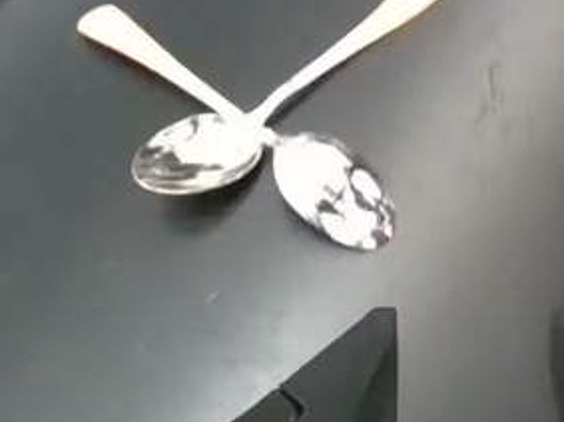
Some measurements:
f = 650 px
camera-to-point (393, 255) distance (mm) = 300
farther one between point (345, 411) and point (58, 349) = point (58, 349)
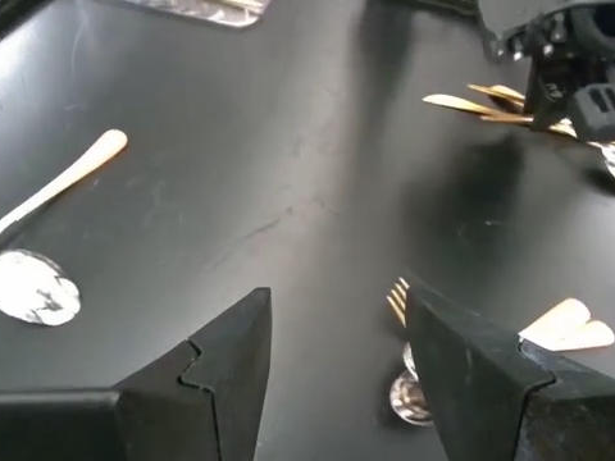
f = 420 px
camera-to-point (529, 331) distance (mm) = 294
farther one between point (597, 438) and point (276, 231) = point (276, 231)
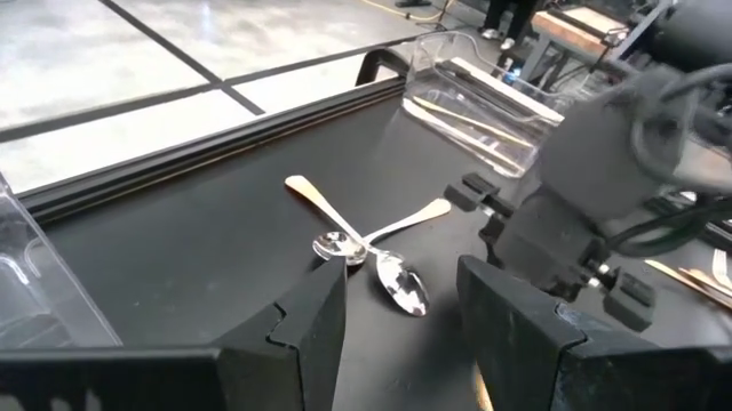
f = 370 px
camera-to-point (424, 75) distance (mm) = 693
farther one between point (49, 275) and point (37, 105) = point (37, 105)
